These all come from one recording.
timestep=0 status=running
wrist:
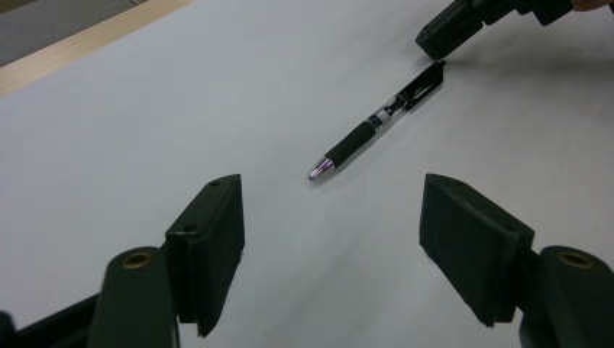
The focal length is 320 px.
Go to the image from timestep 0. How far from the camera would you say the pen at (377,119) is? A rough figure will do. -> Its depth is about 21 centimetres.
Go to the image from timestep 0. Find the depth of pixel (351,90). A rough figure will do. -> It's about 24 centimetres away.
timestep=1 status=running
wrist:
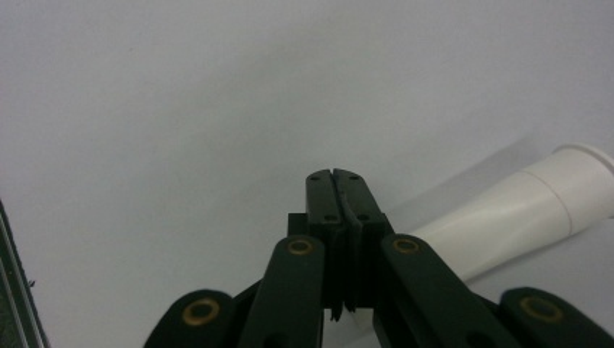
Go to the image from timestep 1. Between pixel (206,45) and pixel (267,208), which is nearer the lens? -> Pretty sure it's pixel (267,208).
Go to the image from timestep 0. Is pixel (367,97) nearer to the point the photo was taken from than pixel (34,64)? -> Yes.
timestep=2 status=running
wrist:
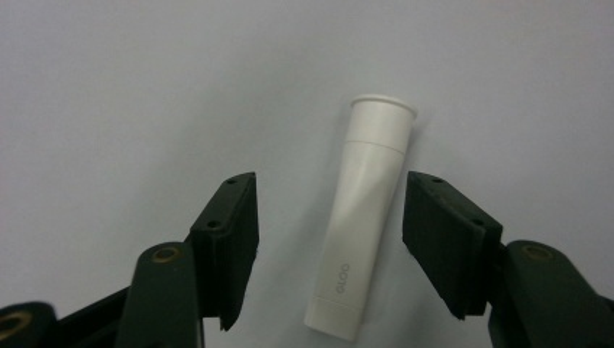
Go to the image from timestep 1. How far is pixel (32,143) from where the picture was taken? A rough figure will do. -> Estimated at 16 centimetres.
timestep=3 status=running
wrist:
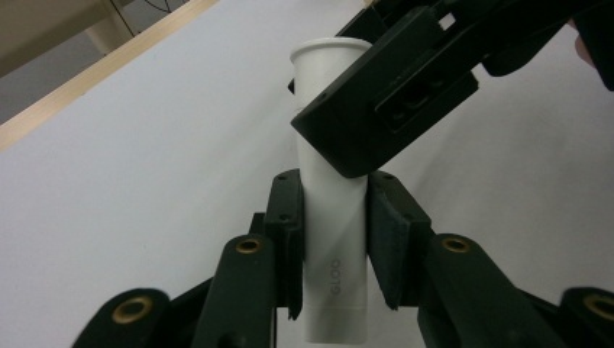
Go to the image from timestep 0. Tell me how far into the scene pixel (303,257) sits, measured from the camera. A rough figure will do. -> Roughly 17 centimetres from the viewpoint.
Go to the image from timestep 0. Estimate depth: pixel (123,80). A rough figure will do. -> I'd estimate 26 centimetres.
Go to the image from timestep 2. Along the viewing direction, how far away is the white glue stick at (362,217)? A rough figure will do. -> Looks like 12 centimetres.
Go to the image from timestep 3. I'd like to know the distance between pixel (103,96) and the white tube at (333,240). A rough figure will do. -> They're about 32 centimetres apart.
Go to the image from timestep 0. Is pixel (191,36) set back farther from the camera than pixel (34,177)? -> Yes.
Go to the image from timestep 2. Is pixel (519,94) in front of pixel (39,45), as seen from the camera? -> Yes.
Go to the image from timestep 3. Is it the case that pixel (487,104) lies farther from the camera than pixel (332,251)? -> Yes.
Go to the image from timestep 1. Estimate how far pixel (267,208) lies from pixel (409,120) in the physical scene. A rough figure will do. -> Close to 7 centimetres.
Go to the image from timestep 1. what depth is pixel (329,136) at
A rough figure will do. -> Around 13 centimetres.
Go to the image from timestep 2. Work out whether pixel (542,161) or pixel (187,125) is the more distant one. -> My answer is pixel (187,125).
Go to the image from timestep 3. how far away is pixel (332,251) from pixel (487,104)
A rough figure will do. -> It's about 19 centimetres.
